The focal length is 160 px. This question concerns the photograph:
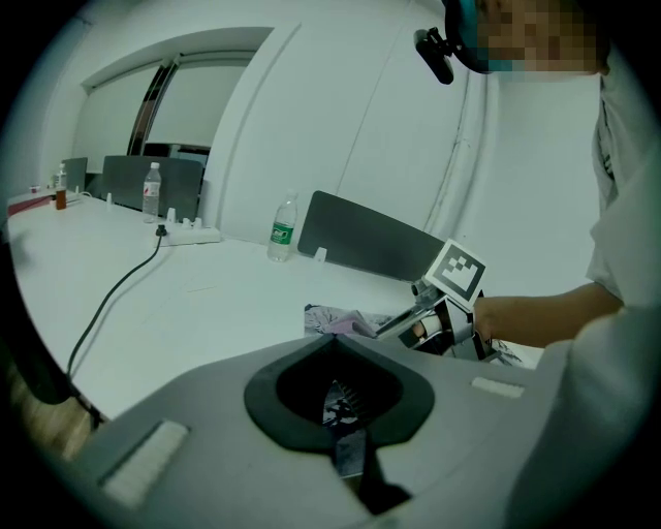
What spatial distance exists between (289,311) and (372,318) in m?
0.200

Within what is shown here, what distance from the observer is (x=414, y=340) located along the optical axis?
158mm

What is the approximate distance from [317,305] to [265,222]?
0.465 meters

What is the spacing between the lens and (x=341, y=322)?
0.655ft

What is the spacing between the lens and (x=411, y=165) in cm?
62.7

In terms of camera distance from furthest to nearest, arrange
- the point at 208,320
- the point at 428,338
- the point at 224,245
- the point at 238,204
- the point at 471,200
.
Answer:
the point at 471,200 > the point at 238,204 > the point at 224,245 > the point at 208,320 > the point at 428,338

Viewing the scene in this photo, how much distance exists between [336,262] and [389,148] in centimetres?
57.1

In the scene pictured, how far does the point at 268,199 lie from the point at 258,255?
267mm

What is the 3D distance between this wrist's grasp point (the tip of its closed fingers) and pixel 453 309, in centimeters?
12.6

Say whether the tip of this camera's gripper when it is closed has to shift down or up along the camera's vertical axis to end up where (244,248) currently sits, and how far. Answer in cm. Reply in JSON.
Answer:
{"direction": "up", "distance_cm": 9.6}

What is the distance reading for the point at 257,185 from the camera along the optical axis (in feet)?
1.872

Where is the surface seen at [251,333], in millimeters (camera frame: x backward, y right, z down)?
(-218, -128, 115)

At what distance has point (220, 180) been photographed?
1.682ft

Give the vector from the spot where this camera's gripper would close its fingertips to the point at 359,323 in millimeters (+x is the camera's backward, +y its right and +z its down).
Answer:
(-82, 28, 29)

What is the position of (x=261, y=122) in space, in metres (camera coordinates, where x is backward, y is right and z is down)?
(-0.474, -0.285, -0.561)

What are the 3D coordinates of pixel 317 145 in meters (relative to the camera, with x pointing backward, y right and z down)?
(-0.548, -0.060, -0.471)

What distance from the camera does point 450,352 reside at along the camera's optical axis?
0.480 feet

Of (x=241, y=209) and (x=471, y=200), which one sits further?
(x=471, y=200)

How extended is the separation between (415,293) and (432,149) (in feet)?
2.665

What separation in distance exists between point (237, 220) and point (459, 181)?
106.2cm

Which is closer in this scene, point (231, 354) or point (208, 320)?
point (231, 354)

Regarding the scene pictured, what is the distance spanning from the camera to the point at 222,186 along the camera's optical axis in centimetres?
52.7

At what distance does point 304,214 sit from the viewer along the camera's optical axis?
0.647m

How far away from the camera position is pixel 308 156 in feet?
1.839

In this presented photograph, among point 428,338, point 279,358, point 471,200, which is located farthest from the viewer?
point 471,200

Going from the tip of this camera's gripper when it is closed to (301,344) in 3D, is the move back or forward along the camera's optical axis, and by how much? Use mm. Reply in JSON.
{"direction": "back", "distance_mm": 21}

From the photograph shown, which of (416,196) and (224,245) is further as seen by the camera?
(416,196)
